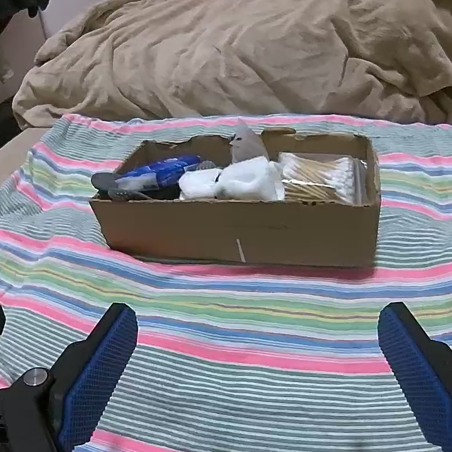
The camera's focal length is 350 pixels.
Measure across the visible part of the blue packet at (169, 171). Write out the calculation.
Real size ≈ 8.4 cm
Edge pixels: (116, 187), (199, 163)
Apparent size = √((199 − 116)² + (187 − 163)²) = 86 px
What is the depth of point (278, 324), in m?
0.259
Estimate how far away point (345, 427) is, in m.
0.202
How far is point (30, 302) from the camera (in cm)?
28.7
